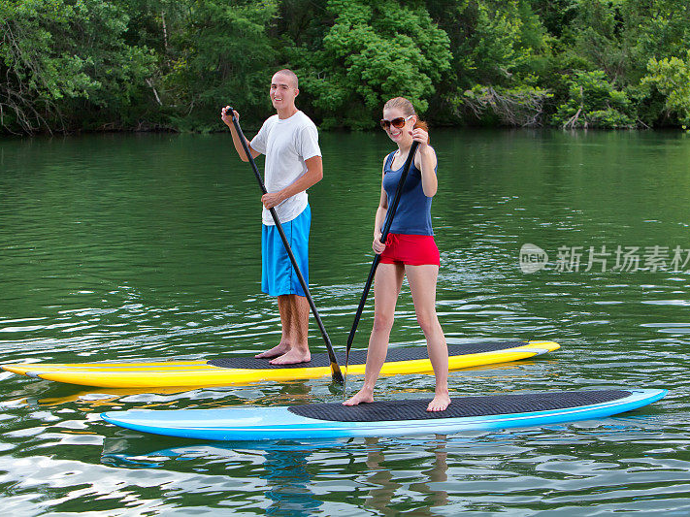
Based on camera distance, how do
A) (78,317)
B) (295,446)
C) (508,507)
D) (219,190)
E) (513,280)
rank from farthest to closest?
(219,190) → (513,280) → (78,317) → (295,446) → (508,507)

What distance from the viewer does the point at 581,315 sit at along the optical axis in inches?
667

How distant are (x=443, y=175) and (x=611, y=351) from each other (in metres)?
30.4

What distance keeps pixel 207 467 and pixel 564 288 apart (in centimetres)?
989

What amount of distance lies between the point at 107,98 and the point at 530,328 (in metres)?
65.2

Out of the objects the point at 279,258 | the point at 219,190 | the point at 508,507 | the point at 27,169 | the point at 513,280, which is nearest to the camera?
the point at 508,507

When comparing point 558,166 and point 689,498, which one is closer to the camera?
point 689,498

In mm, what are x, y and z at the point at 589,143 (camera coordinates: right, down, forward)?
(9075, -4285, 66555)

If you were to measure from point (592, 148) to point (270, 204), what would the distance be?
48282 millimetres

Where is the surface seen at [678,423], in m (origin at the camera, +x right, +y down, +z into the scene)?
(2.08, 1.03, 11.19)

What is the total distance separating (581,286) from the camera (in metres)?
19.6

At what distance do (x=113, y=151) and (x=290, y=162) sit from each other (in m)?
48.1

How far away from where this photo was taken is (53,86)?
67.4m

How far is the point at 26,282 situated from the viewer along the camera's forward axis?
65.5ft

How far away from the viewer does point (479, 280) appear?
2031 centimetres

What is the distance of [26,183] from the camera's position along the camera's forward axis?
40506 mm

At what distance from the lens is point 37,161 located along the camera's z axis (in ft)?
172

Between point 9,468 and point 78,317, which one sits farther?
point 78,317

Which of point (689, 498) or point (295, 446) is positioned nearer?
point (689, 498)

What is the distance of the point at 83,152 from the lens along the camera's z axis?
195ft

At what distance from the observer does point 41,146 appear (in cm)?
6470

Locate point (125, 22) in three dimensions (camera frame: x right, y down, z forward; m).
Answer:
(-9.56, -10.28, 78.20)

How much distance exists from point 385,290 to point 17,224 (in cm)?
1825
